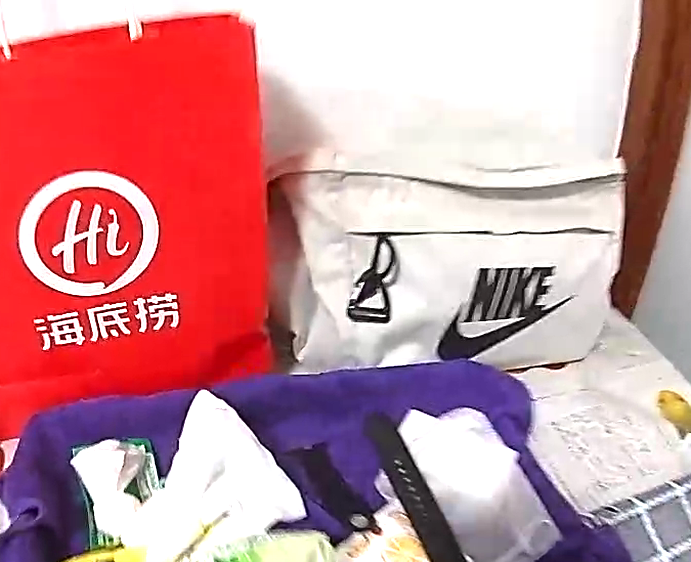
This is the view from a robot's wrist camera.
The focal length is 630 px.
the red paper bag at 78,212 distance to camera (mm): 351
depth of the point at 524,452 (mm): 406
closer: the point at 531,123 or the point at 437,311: point at 437,311
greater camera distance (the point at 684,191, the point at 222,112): point at 684,191
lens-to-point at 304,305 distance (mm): 479
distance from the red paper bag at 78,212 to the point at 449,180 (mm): 266
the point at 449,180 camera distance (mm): 474
